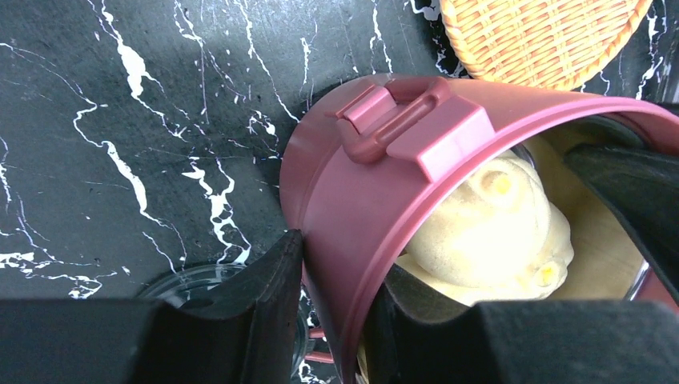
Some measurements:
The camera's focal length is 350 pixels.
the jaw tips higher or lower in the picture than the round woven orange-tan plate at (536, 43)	lower
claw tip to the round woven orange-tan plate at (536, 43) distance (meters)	0.217
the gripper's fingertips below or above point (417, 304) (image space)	above
